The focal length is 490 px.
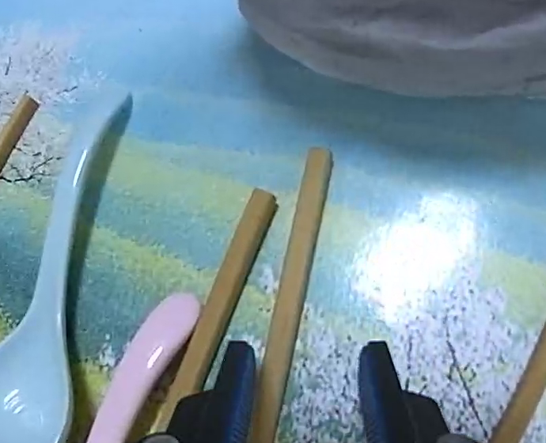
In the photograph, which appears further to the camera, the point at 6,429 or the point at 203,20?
the point at 203,20

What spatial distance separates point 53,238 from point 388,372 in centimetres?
12.1

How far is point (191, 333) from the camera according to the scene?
14.2cm

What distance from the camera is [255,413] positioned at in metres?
0.13

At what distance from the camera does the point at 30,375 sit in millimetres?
138

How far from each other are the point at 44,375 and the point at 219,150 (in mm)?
95

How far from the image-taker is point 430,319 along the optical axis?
131 mm

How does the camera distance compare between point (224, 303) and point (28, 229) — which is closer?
point (224, 303)

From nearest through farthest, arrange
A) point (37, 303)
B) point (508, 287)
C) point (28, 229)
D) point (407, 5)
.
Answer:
point (407, 5) < point (508, 287) < point (37, 303) < point (28, 229)

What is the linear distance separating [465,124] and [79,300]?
0.469 ft

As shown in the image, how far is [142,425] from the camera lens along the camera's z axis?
0.14 meters

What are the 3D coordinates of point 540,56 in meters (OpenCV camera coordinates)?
(0.066, -0.041, 0.103)

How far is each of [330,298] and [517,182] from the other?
0.224 ft

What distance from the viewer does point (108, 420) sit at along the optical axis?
130mm

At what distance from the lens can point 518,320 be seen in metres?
0.12

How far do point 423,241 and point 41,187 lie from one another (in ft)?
0.47

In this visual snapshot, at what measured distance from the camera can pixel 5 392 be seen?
0.445 ft

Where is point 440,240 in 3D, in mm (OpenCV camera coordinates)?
(49, 6, 137)

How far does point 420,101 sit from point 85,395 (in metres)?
0.15

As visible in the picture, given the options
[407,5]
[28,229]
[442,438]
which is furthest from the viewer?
[28,229]

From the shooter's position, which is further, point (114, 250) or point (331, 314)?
point (114, 250)

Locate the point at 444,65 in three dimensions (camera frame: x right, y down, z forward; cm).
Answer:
(4.3, -4.0, 11.4)

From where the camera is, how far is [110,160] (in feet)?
0.57
